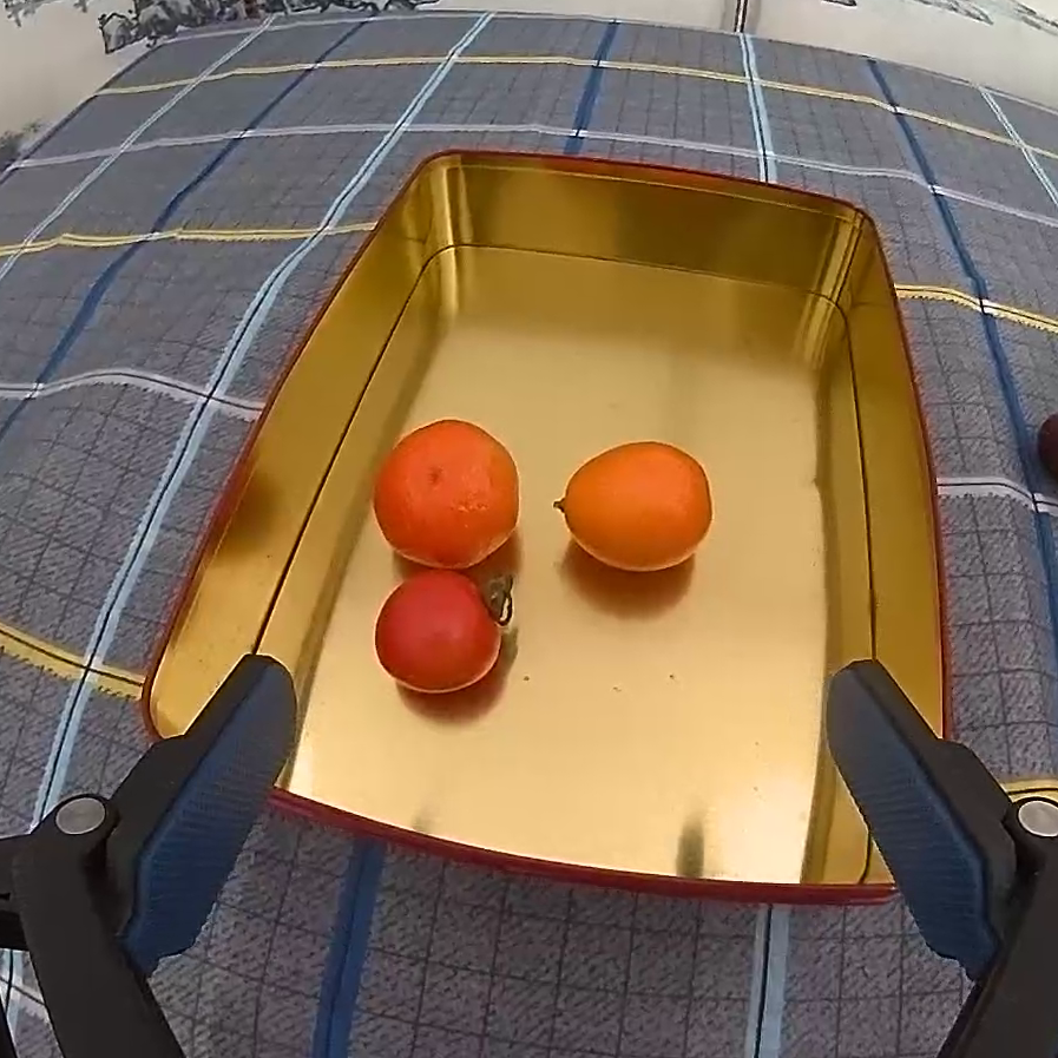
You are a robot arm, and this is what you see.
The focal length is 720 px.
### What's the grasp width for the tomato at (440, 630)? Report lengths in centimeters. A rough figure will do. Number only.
3

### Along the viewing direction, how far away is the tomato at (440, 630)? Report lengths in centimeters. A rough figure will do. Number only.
17

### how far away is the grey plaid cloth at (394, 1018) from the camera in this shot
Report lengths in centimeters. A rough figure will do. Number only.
13

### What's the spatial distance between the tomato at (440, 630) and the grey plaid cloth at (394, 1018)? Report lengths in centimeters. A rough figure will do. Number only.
10

